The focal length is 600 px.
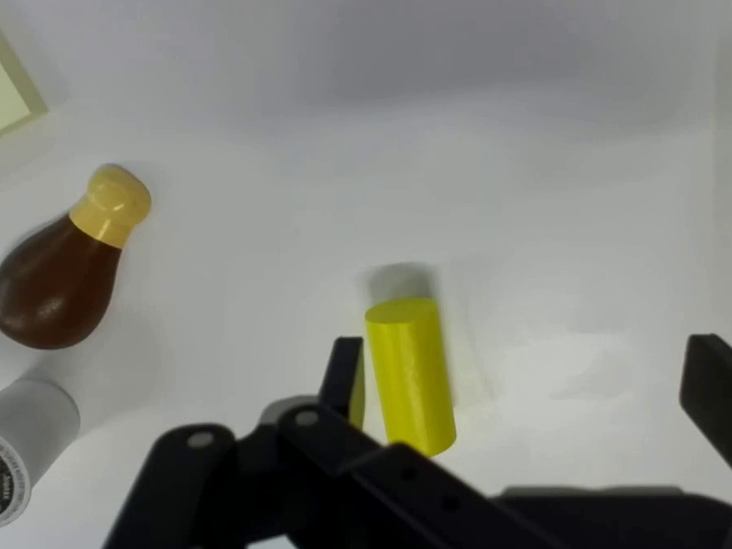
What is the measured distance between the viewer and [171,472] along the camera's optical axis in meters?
0.101

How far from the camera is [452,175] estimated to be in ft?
0.757

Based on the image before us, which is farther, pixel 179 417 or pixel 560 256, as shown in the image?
pixel 179 417

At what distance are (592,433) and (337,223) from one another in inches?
5.84

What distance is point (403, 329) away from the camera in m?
0.218

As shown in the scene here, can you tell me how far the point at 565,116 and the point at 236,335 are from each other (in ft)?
0.529

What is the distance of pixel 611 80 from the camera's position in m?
0.213

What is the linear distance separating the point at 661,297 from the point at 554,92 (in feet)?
0.315

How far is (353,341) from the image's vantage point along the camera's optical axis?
152 mm

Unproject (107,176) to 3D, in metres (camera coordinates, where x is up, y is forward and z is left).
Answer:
(0.037, 0.232, 0.096)

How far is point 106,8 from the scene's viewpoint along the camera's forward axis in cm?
22.3

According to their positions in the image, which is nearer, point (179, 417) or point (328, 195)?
point (328, 195)

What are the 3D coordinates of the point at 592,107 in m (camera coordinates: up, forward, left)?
(0.062, 0.217, -0.084)

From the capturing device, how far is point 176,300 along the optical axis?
258mm

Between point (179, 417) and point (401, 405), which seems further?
point (179, 417)

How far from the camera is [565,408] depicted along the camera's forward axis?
0.261 meters

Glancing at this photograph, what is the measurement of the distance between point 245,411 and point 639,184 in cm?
19.3

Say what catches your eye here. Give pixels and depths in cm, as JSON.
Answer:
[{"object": "cylinder", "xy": [414, 381], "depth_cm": 22.3}]
